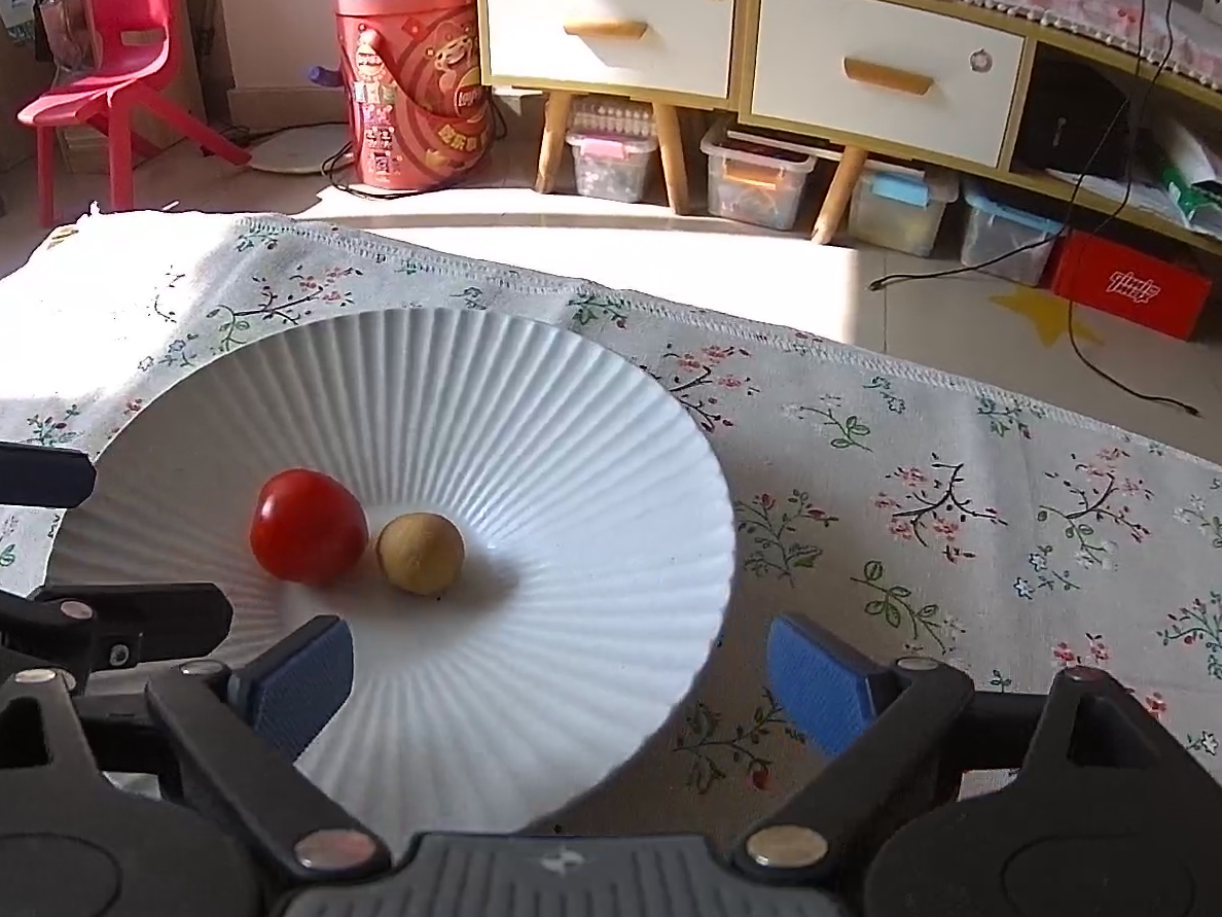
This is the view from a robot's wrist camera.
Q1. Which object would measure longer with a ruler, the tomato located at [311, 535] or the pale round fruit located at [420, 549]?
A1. The tomato

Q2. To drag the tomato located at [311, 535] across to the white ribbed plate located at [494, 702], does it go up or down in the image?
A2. Down

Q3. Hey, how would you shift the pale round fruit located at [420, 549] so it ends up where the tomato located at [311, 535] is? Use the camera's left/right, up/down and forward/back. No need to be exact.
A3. Left: 3 cm, up: 0 cm, back: 0 cm

